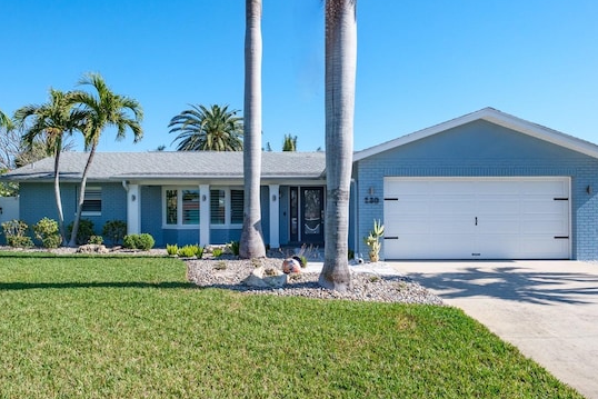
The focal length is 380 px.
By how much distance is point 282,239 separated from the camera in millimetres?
14845

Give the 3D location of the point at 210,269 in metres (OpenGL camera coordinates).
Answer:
(-2.16, -1.72, -9.31)

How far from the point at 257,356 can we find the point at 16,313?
384 cm

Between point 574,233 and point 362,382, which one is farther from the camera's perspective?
point 574,233

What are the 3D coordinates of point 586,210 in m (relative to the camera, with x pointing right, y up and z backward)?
(8.25, -0.33, -10.92)

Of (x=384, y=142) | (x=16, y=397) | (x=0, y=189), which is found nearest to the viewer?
(x=16, y=397)

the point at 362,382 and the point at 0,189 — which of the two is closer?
the point at 362,382

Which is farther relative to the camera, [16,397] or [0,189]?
[0,189]

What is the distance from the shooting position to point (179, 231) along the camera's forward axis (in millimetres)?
14646

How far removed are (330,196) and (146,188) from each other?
1018cm

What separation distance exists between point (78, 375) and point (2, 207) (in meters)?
15.7

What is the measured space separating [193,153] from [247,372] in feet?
51.2

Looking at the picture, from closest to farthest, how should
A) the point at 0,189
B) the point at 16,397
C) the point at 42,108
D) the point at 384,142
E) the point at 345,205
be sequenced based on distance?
1. the point at 16,397
2. the point at 345,205
3. the point at 384,142
4. the point at 42,108
5. the point at 0,189

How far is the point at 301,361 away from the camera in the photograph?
378cm

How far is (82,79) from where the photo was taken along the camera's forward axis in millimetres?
13147

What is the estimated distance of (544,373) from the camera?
11.7ft

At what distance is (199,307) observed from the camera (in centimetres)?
577

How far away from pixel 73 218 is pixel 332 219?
1224 cm

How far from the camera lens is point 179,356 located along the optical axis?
3916 millimetres

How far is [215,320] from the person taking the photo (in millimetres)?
5111

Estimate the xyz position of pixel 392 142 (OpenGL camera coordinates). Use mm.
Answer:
(2658, 1593, -10867)

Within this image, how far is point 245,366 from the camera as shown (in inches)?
145

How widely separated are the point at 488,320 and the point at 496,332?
0.53 metres
